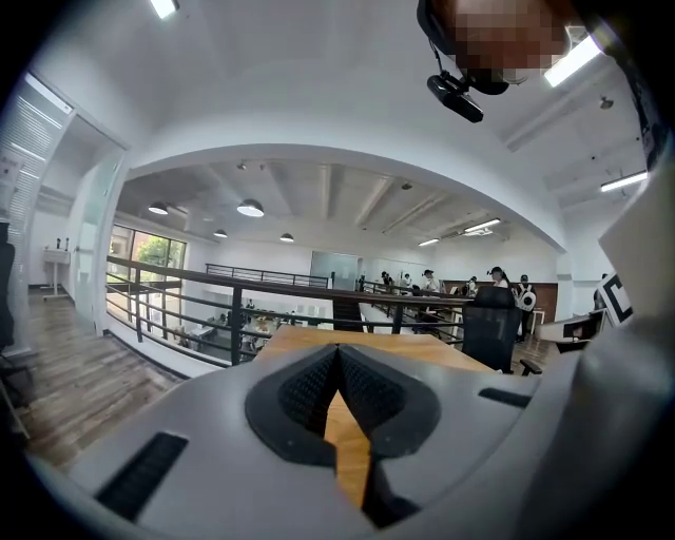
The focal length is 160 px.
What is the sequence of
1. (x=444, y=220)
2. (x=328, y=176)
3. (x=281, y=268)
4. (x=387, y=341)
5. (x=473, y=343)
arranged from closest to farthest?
(x=387, y=341)
(x=473, y=343)
(x=328, y=176)
(x=444, y=220)
(x=281, y=268)

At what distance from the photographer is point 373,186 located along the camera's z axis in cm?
397.5

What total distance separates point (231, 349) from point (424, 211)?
5480 mm

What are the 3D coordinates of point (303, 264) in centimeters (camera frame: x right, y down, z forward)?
(-137.1, -11.1, 630.8)

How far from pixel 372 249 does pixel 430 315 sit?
4210 millimetres

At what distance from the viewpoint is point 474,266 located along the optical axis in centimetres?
434.8

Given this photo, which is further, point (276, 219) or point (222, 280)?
point (276, 219)

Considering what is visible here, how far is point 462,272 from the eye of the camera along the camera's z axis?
187.40 inches

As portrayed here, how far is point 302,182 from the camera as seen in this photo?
13.682ft

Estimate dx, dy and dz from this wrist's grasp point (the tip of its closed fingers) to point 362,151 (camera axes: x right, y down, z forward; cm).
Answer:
(20.0, -102.1, 104.2)

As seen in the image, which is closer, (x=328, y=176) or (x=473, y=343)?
(x=473, y=343)

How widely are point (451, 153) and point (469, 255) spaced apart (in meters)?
4.711

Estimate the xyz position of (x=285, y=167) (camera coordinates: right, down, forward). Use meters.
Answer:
(-1.276, -2.454, 3.435)

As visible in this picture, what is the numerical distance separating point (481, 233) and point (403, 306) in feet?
14.774

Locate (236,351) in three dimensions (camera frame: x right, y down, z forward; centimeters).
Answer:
(-79.4, 67.2, 104.9)

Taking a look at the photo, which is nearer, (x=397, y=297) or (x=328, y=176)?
(x=397, y=297)

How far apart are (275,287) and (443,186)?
1835 mm

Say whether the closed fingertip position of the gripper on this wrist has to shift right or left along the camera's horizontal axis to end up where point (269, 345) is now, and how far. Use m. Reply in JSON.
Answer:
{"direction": "left", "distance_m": 0.300}

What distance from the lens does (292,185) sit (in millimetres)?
4240

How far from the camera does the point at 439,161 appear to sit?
1.239 m

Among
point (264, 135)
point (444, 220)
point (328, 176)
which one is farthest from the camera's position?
point (444, 220)

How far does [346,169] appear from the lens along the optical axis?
3.448 meters

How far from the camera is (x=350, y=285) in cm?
641.5

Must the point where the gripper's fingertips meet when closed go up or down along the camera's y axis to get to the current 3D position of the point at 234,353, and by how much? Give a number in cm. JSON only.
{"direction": "down", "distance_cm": 63.8}

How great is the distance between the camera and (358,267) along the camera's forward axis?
6.508m

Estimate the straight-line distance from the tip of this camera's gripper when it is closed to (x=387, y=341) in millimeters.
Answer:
842

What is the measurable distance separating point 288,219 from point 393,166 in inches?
227.37
